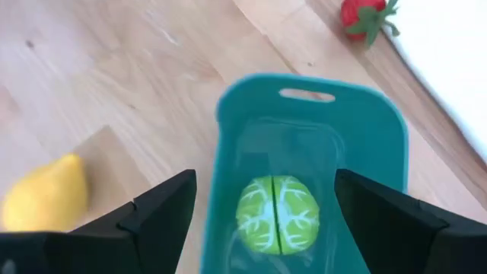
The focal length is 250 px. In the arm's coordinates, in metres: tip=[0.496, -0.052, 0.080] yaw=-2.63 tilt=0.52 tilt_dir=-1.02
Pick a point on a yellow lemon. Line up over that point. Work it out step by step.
Yellow lemon: pixel (46, 202)
Spot straight below the gripper: (264, 182)
Gap right in the picture ≈ -0.130 m
Gap up in the picture ≈ -0.011 m
Picture right, in the arm's axes = (cos(yaw), sin(yaw)) = (cos(-2.63), sin(-2.63)) = (-0.872, -0.490)
Picture up, in the arm's axes = (-sin(yaw), cos(yaw)) = (0.490, -0.872)
Move = gap right × picture right + gap up × picture up = -0.130 × (-0.872, -0.490) + (-0.011) × (0.490, -0.872) = (0.108, 0.073) m
New position = tip + move = (0.496, -0.052) + (0.108, 0.073) = (0.604, 0.021) m
Length of the move = √(0.108² + 0.073²) = 0.130 m
Lined up before moving (within 0.02 m)? 0.130 ≥ 0.02, so no
